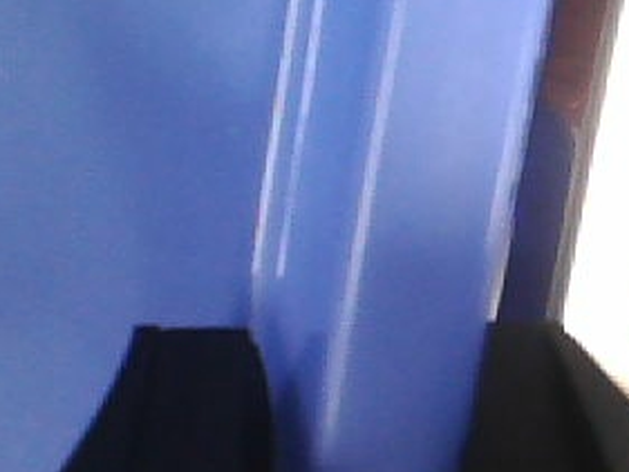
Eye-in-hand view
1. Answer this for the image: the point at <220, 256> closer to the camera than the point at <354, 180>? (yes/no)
no
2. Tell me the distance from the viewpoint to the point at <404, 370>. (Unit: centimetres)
~10.1 cm
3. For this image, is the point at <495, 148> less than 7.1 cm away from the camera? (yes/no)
no
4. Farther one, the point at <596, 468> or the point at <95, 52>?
the point at <95, 52>
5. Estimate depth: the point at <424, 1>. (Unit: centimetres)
~10.1 cm
